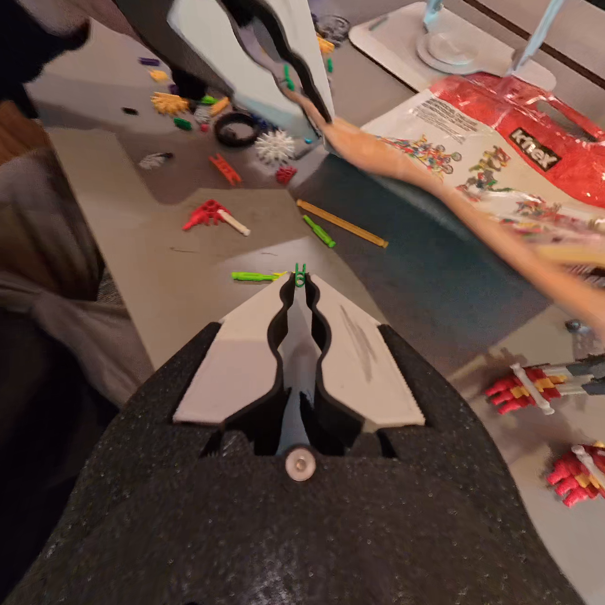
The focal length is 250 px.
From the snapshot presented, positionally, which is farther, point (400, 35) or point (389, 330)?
point (400, 35)

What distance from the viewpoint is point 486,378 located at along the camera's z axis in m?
0.181

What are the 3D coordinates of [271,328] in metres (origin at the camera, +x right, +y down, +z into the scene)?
(-0.011, 0.010, 0.094)

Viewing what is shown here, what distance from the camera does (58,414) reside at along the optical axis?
0.215 metres

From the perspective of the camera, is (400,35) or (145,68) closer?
(145,68)

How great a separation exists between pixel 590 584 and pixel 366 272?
0.725 feet

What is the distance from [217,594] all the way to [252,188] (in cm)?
25.0

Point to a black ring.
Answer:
[236, 129]

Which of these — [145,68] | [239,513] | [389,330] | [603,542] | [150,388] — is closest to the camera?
[239,513]

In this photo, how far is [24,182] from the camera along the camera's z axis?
36.6 cm

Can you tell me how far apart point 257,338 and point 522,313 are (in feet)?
0.719

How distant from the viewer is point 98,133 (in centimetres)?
25.2

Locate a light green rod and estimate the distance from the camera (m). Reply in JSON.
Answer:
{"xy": [253, 276], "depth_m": 0.197}

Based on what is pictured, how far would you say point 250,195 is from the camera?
232mm

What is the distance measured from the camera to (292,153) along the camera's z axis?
0.815 feet

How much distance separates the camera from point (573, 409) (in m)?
0.175

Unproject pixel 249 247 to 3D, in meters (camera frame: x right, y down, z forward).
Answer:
(-0.044, -0.046, 0.213)

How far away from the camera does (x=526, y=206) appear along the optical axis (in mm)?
211

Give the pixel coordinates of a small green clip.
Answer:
(300, 274)

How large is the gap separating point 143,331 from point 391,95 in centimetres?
35.6

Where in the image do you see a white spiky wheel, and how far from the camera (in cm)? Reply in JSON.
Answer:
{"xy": [274, 147], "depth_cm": 24.8}
